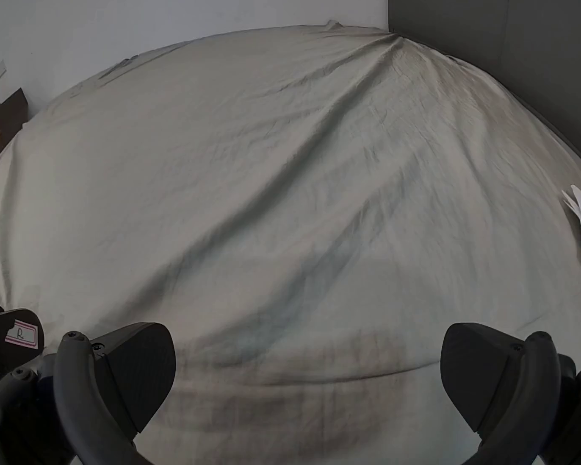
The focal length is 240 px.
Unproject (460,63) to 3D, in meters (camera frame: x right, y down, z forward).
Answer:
(0.452, -0.445, 0.423)

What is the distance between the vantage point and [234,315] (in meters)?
0.129

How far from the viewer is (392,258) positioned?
0.141m

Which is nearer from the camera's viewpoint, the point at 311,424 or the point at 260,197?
the point at 311,424

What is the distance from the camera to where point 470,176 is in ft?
0.577

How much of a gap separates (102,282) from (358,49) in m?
0.637

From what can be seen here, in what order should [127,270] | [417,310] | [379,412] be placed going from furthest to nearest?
[127,270] → [417,310] → [379,412]

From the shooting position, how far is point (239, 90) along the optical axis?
0.321 m

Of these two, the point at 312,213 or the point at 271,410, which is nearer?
the point at 271,410

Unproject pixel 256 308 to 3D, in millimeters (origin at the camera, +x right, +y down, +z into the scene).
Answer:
(-19, 43, 131)

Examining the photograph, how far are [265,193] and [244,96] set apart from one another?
209mm

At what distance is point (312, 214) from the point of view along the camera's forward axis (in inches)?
6.54

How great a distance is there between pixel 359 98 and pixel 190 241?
267 millimetres

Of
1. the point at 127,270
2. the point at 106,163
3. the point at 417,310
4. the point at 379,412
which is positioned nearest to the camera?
the point at 379,412

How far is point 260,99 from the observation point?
292 mm

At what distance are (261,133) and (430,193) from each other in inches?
6.85

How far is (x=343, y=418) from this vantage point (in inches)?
3.66

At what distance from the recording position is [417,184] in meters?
0.175

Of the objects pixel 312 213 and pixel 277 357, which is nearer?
pixel 277 357

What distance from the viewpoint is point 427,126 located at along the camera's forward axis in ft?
0.744

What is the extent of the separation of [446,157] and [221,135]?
235mm

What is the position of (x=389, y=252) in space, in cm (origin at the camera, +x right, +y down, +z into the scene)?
(6.2, 1.3, 14.4)

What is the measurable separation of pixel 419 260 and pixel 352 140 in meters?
0.136
